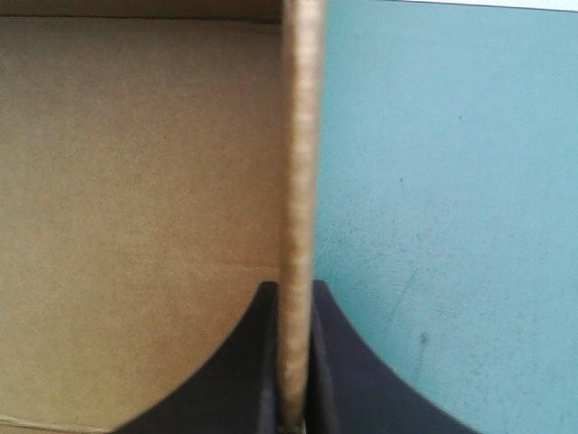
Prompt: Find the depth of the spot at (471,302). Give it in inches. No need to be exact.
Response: 15 inches

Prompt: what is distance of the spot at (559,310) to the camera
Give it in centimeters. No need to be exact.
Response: 37 centimeters

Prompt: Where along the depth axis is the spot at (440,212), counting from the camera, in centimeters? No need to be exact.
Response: 41 centimeters

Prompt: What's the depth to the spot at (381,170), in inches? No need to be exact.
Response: 17 inches

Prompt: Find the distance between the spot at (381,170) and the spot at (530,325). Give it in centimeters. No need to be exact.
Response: 18 centimeters

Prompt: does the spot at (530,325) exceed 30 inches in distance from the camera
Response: nope

